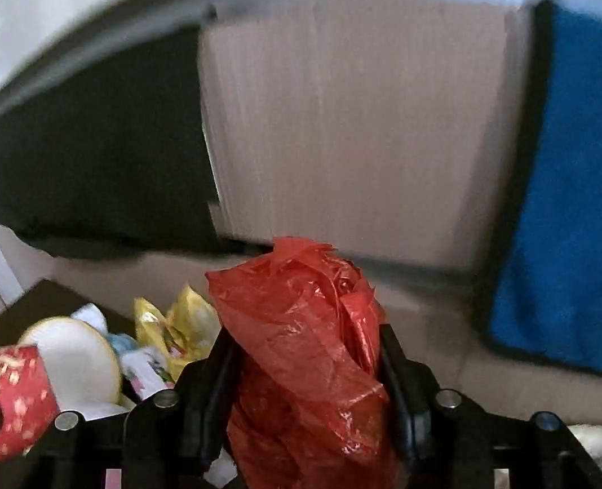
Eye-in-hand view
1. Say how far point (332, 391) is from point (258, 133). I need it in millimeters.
126 millimeters
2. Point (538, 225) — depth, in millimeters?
117 millimeters
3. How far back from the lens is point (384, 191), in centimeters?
15.3 centimeters
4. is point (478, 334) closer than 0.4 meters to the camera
Yes
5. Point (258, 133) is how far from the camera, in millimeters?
164 millimeters
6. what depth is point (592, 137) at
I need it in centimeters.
8.9 centimeters
